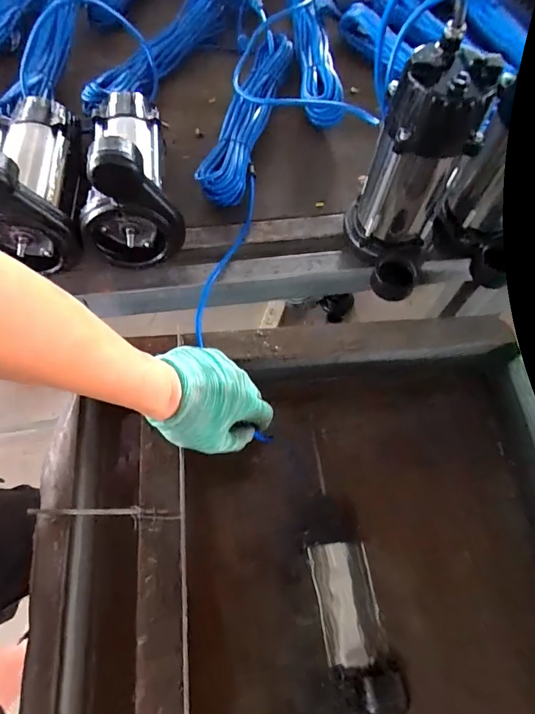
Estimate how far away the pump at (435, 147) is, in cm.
49.2
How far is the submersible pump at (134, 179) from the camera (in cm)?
53.4
